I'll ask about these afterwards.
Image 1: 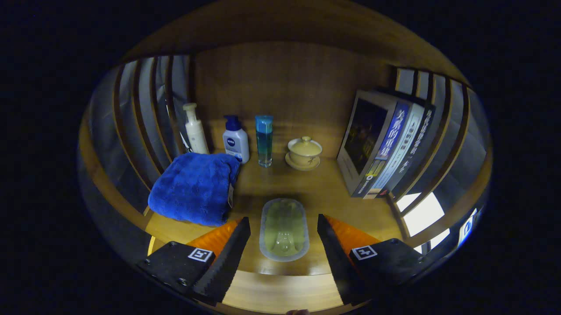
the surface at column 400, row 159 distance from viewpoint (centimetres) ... 18.8
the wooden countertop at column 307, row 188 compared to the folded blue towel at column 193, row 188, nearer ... folded blue towel
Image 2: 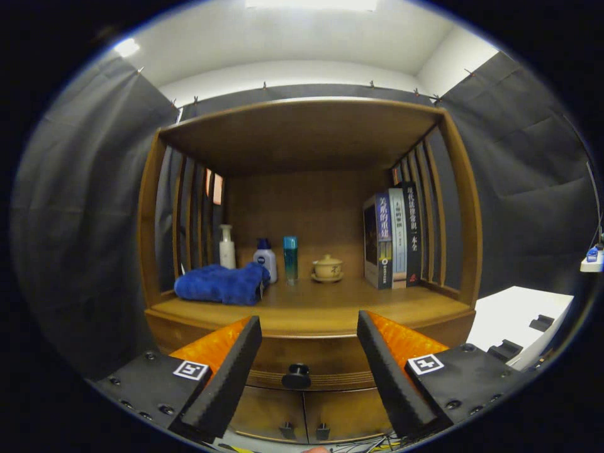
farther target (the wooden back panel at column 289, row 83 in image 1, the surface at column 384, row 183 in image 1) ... wooden back panel at column 289, row 83 in image 1
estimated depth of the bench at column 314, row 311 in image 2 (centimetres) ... 30.5
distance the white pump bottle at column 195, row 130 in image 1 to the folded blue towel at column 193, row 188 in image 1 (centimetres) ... 19.7
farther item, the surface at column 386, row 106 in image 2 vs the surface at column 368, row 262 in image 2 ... surface at column 368, row 262 in image 2
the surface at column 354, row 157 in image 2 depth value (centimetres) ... 52.2
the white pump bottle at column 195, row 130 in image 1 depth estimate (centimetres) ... 31.2
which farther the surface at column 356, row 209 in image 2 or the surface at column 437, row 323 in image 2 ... surface at column 356, row 209 in image 2
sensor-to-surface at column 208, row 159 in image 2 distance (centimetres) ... 49.9
